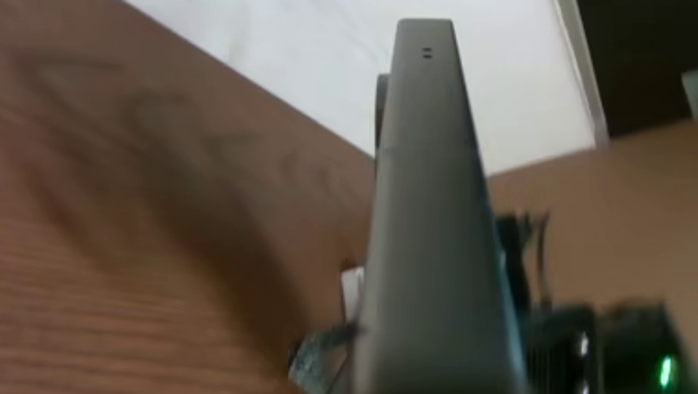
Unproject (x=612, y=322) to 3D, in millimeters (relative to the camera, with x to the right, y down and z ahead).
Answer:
(157, 75, 343)

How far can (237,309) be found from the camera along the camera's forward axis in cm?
60.5

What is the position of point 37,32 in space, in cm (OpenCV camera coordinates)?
(-22.7, -12.3, 47.5)

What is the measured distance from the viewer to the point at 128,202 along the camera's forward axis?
1.690ft

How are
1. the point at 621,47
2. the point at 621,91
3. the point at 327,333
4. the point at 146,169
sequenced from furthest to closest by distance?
the point at 621,91
the point at 621,47
the point at 146,169
the point at 327,333

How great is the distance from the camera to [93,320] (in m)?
0.460

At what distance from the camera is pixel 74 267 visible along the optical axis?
45.6 cm

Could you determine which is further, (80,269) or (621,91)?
(621,91)

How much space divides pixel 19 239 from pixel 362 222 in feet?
1.810

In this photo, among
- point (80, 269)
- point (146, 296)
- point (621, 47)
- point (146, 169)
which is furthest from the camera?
point (621, 47)

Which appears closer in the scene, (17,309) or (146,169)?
(17,309)

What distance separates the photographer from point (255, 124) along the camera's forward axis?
28.26 inches

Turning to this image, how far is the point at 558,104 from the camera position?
91.7 centimetres

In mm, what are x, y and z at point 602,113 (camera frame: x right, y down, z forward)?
(440, -143, 983)

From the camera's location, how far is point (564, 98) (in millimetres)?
897

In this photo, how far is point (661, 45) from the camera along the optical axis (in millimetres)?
905

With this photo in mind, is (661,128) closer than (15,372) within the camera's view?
No

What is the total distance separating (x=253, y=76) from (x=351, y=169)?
0.262m

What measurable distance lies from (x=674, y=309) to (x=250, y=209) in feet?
2.462

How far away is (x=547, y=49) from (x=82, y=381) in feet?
2.019

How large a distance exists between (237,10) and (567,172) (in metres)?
0.764

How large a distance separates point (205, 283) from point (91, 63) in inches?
8.33

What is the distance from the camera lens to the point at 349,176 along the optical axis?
3.032 ft
